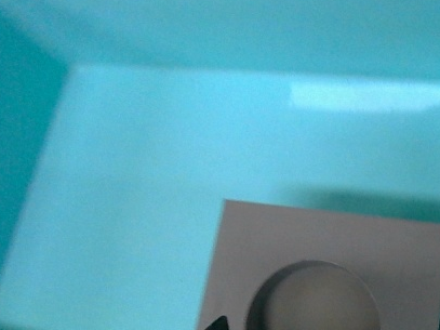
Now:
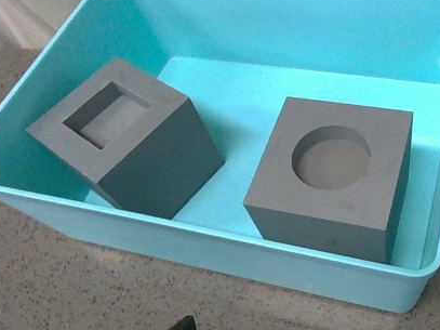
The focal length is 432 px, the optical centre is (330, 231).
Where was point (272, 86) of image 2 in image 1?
[223, 105]
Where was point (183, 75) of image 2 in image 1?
[95, 96]
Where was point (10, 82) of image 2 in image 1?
out of view
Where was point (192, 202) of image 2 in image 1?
[135, 314]
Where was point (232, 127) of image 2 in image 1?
[174, 182]
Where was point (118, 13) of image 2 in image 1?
out of view
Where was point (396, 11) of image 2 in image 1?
out of view
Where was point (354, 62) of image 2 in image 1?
[338, 59]
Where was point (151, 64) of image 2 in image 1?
[46, 89]
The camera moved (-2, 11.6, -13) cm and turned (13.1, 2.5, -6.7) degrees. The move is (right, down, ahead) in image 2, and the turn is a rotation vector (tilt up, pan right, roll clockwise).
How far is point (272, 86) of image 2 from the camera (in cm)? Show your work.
Match in image 1: (223, 105)
Lens distortion: small
Corrected for the turn = (223, 105) rotated by (-13.1, -2.5, 6.7) degrees = (217, 194)
Parallax in y = 194 - 86 = 108 px
Pixels from centre = 194 - 231 = -37 px
Depth = (focal length * move down - pixels from centre * move ahead) / parallax = (432 * 11.6 - (-37) * (-13)) / 108 = (5011.2 - 481) / 108 = 4530.2 / 108 = 41.9 cm
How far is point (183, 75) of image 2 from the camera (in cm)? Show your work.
Match in image 1: (95, 96)
Lens distortion: small
Corrected for the turn = (95, 96) rotated by (-13.1, -2.5, 6.7) degrees = (94, 170)
Parallax in y = 170 - 75 = 95 px
Pixels from centre = 170 - 231 = -61 px
Depth = (focal length * move down - pixels from centre * move ahead) / parallax = (432 * 11.6 - (-61) * (-13)) / 95 = (5011.2 - 793) / 95 = 4218.2 / 95 = 44.4 cm
